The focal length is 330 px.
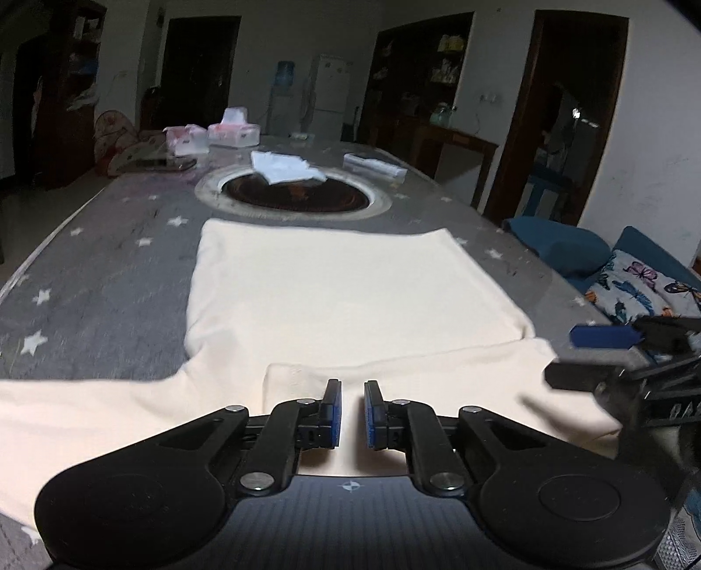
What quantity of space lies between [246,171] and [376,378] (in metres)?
0.51

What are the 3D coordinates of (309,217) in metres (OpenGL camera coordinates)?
(-0.054, 0.115, -0.398)

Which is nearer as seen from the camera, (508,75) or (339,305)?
(339,305)

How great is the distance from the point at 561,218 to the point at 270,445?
378.1 cm

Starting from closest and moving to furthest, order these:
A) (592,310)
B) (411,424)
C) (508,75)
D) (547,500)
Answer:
(547,500), (411,424), (592,310), (508,75)

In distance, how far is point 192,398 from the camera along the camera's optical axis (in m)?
0.14

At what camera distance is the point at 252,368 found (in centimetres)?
17.8

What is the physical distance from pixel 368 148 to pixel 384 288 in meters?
0.89

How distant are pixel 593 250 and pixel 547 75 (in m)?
1.65

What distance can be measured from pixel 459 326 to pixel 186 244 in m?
0.27

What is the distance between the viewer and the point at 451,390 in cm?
19.1

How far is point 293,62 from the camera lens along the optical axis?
3611 mm

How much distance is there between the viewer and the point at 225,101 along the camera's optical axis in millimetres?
3687

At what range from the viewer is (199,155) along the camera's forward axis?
2.035 feet

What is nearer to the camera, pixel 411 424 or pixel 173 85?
pixel 411 424

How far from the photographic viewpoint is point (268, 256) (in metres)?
0.28

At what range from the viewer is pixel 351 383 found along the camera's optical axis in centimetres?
18.0

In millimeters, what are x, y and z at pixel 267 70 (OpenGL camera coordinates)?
(-1212, 3373, -3595)

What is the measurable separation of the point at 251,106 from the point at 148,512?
5026 millimetres

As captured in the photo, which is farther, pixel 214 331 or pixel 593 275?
pixel 593 275

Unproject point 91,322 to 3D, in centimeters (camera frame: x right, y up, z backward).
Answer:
(-19.3, -1.0, -18.4)

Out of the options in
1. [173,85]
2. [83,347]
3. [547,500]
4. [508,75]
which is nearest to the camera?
[547,500]

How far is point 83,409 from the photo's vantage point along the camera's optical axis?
0.406 feet
